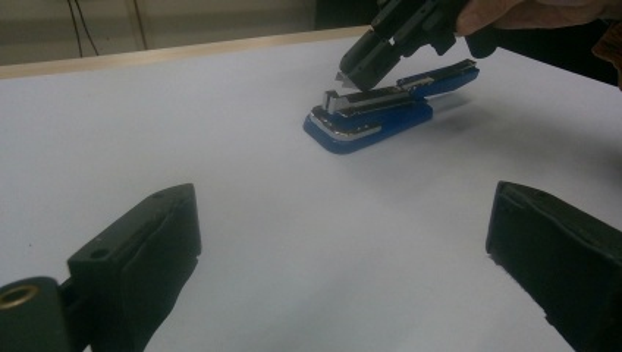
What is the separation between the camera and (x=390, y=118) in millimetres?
295

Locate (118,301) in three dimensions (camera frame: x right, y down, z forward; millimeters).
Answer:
(-37, 24, 61)

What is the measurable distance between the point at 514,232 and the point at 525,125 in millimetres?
322

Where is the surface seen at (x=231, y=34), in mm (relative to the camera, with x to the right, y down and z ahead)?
(-392, -694, 1550)

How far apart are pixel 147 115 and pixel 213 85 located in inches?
3.13

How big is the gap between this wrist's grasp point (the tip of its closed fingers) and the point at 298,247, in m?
0.087

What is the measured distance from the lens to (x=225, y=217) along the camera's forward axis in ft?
0.663

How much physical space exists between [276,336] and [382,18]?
0.820 ft

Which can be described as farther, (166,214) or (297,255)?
(297,255)

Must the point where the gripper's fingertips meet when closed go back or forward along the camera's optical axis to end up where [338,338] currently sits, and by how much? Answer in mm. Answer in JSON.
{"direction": "forward", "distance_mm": 40}

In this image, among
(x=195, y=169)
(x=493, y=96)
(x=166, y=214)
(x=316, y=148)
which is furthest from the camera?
(x=493, y=96)

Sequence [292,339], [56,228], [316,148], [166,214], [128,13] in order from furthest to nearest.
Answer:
1. [128,13]
2. [316,148]
3. [56,228]
4. [292,339]
5. [166,214]

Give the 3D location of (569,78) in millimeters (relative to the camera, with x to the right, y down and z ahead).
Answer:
(378, -143, 461)

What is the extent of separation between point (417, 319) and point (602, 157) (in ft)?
0.923

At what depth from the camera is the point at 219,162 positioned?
0.243m

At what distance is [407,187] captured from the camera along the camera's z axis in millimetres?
243

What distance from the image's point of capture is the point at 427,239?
0.206 meters

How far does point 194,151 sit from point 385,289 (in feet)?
0.567

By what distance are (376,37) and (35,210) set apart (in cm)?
27.2

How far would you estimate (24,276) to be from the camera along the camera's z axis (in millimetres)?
159

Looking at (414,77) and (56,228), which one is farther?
(414,77)

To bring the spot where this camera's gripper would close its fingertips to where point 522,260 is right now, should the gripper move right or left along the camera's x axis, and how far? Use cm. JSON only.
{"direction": "right", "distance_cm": 4.4}

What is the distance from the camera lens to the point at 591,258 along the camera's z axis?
6.2 centimetres

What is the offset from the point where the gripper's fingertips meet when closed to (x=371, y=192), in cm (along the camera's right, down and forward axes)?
(3.5, 0.5, 12.1)

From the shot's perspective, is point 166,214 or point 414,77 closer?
point 166,214

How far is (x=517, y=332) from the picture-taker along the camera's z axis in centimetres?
16.5

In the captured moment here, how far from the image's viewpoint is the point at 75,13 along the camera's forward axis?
111.3 cm
